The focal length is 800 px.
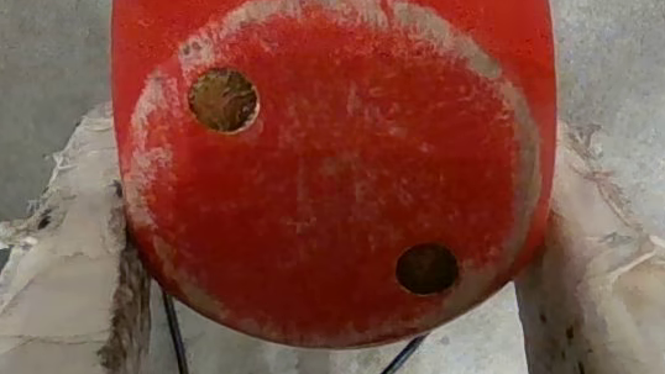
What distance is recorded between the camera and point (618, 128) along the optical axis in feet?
1.433

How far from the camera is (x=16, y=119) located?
421mm

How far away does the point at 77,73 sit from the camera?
411mm

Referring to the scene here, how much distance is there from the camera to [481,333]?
48.9 centimetres

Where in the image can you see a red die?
[330, 104]

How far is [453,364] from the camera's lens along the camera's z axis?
1.634 feet
